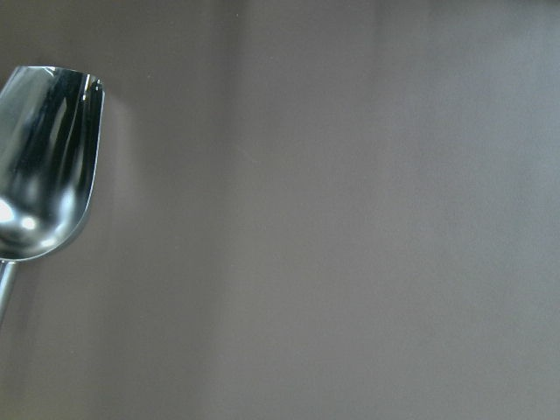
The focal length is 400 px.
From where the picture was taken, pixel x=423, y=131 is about 30.9 centimetres away.
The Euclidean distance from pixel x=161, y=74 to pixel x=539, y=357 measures 36.8 centimetres.
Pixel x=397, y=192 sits 31.2 centimetres from the camera.
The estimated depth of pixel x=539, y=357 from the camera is 31.5 centimetres.
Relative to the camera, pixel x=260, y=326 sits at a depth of 32.1 centimetres.
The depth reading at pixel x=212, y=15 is 31.0 centimetres.
